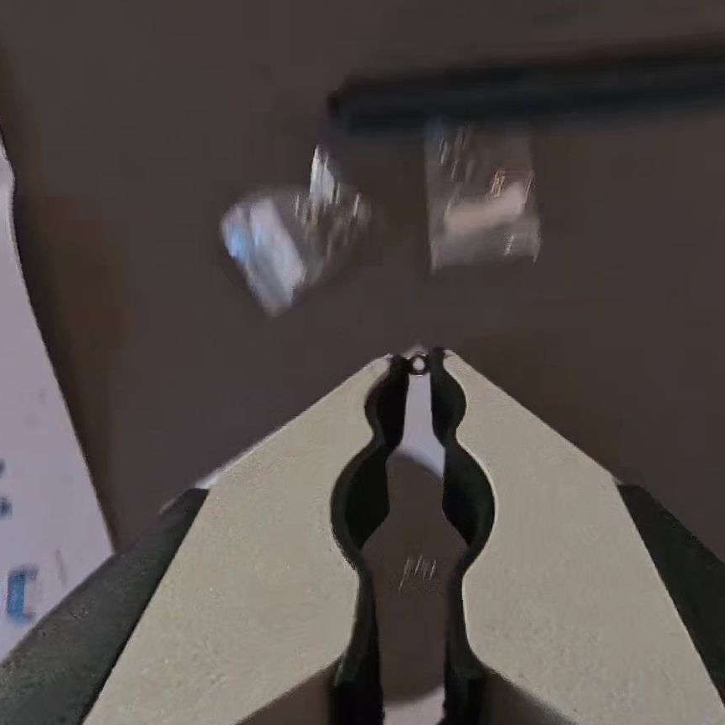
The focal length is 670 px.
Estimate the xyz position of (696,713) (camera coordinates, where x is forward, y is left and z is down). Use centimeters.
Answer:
(6.0, -3.3, 3.5)

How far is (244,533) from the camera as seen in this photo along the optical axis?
0.289ft

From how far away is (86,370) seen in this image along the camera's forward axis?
11.50 inches

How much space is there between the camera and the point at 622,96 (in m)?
0.25

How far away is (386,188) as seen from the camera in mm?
273

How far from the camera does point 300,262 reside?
0.27 m

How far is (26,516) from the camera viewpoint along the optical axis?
11.15 inches

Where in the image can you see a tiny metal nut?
(419, 359)

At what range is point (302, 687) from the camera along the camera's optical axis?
0.07m

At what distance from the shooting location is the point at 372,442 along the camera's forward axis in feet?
0.34
